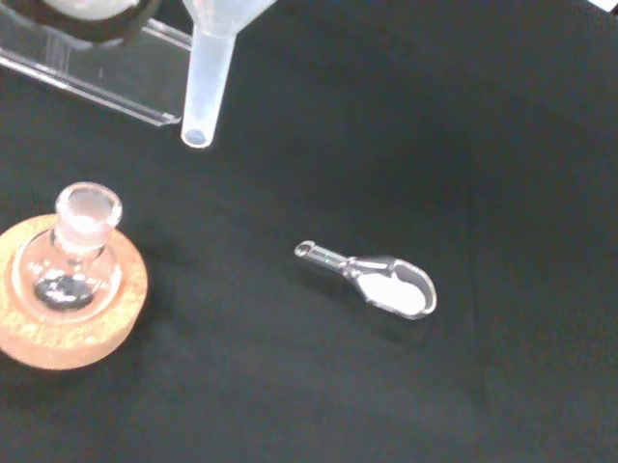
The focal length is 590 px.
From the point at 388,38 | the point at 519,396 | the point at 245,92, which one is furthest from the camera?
the point at 388,38

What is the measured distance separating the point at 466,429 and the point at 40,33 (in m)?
0.401

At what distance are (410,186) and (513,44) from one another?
1.080ft

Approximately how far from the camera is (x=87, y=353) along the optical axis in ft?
0.980

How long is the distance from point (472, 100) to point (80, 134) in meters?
0.398

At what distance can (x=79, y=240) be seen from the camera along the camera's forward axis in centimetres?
26.7

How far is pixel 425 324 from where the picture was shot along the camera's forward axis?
16.88 inches

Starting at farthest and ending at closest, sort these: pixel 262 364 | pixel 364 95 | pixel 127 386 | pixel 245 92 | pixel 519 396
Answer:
pixel 364 95 → pixel 245 92 → pixel 519 396 → pixel 262 364 → pixel 127 386

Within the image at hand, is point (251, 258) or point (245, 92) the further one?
point (245, 92)

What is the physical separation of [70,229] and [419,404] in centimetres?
24.7

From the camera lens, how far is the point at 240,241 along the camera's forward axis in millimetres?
398

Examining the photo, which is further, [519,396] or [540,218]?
[540,218]

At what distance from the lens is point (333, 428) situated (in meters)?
0.355

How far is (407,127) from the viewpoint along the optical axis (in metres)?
0.545

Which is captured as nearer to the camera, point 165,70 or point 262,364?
point 262,364

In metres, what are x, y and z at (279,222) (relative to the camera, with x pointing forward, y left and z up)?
(0.422, 0.023, 0.007)

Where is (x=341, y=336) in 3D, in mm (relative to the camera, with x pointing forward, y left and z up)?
(392, -20, -69)

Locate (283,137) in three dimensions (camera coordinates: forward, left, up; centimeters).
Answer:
(46.9, 2.3, 7.6)

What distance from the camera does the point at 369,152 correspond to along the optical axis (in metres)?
0.503

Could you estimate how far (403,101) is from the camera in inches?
22.16

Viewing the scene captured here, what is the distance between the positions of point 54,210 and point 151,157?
7.7 cm

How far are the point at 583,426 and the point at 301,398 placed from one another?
22.8 cm

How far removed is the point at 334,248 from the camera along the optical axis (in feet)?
1.411
